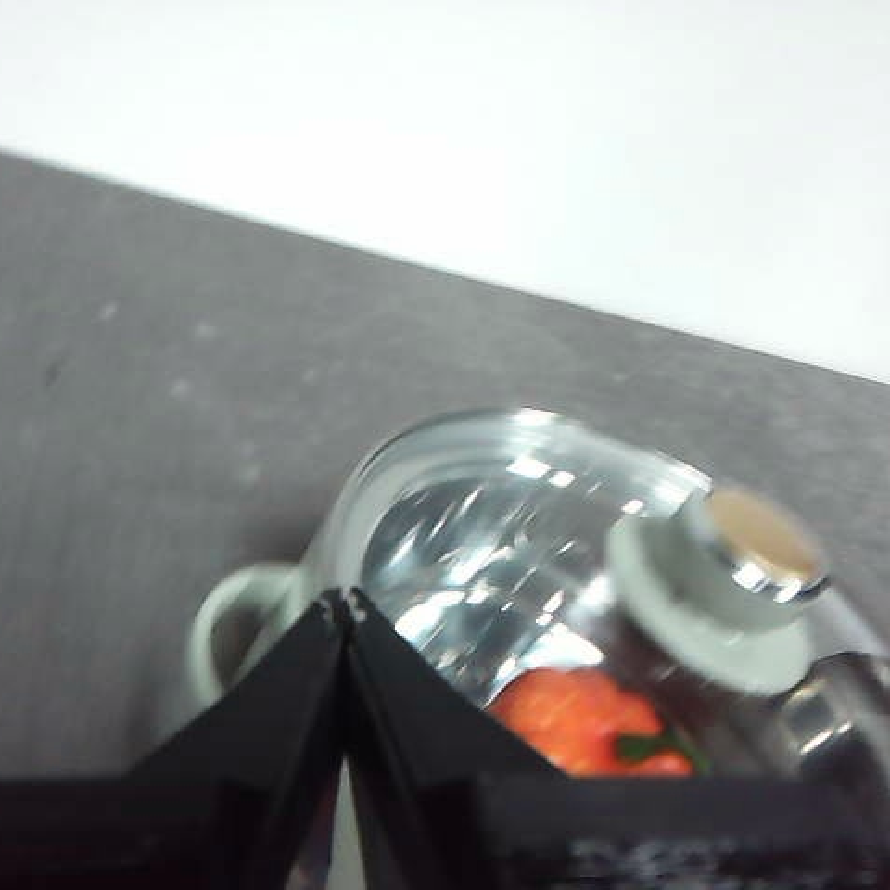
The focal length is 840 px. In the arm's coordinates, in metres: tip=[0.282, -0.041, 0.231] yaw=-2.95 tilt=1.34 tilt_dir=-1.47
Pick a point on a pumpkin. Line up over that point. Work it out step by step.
Pumpkin: pixel (579, 722)
Going straight down, the gripper lands: below the picture
Offset right in the picture ≈ 0.129 m
Offset up in the picture ≈ 0.094 m
Picture right, in the arm's axes = (cos(yaw), sin(yaw)) = (cos(-2.95), sin(-2.95)) = (-0.982, -0.190)
Picture up, in the arm's axes = (-sin(yaw), cos(yaw)) = (0.190, -0.982)
Move = offset right * picture right + offset up * picture up = 0.129 * (-0.982, -0.190) + 0.094 * (0.190, -0.982) = (-0.109, -0.117) m
Target = tip + move = (0.282, -0.041) + (-0.109, -0.117) = (0.173, -0.158) m
Length of the move = sqrt((-0.109)^2 + (-0.117)^2) = 0.160 m
Lined up already (within 0.02 m)? 0.160 >= 0.02, so no
